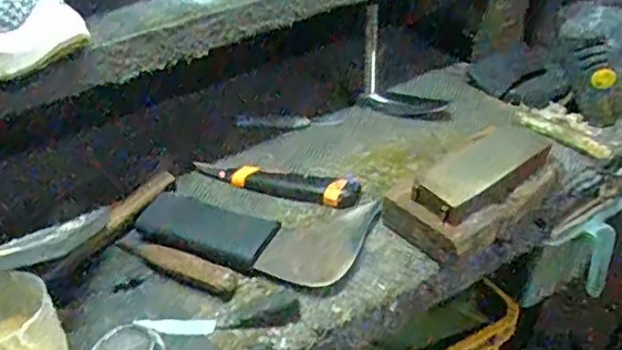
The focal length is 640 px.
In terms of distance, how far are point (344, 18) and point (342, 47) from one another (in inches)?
1.39

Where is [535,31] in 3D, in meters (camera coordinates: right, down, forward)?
(0.244, -0.156, 0.695)

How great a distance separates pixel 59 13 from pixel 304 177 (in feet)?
0.939

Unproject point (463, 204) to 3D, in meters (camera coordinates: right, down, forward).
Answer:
(0.137, 0.026, 0.574)

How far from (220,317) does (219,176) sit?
0.183 metres

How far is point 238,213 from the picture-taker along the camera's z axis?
622 millimetres

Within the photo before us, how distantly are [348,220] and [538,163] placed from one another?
19.9cm

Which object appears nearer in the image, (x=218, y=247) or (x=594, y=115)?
(x=218, y=247)

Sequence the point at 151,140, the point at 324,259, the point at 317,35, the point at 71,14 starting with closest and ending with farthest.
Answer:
the point at 71,14, the point at 324,259, the point at 151,140, the point at 317,35

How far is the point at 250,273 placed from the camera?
57.3 centimetres

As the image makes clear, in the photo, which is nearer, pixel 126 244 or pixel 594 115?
pixel 126 244

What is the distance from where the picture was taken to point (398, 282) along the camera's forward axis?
57.8 cm

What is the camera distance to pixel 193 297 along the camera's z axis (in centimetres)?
57.4

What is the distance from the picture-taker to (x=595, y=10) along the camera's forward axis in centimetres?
60.7

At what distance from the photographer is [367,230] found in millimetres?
607

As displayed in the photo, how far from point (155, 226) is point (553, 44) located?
472 millimetres

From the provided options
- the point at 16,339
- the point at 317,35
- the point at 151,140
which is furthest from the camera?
the point at 317,35

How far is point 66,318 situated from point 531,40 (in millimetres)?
566

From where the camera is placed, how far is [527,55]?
2.510 feet

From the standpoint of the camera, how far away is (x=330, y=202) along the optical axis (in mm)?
638

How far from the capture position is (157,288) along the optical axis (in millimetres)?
586

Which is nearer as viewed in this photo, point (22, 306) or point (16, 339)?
point (16, 339)

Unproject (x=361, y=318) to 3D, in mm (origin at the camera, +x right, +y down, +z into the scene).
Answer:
(44, 125, 555)
